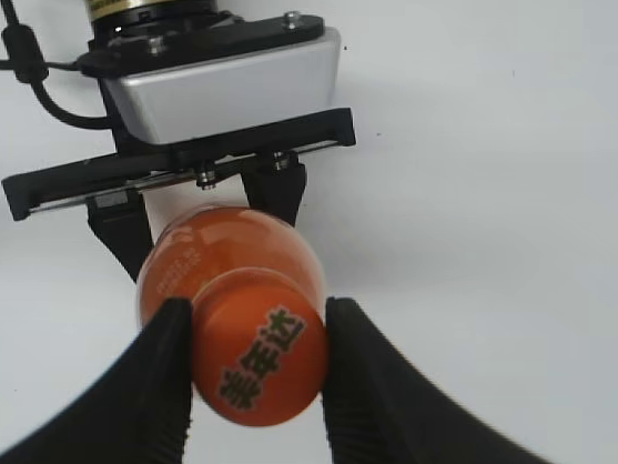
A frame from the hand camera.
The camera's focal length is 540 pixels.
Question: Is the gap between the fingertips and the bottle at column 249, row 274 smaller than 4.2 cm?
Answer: yes

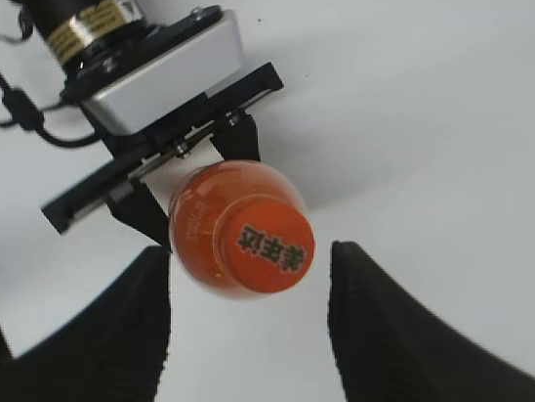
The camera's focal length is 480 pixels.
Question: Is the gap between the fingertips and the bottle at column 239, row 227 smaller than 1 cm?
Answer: no

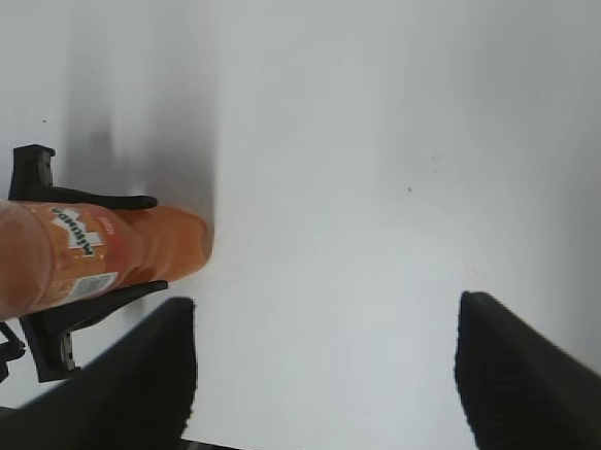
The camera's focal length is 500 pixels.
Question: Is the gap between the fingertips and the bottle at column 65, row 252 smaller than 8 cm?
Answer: no

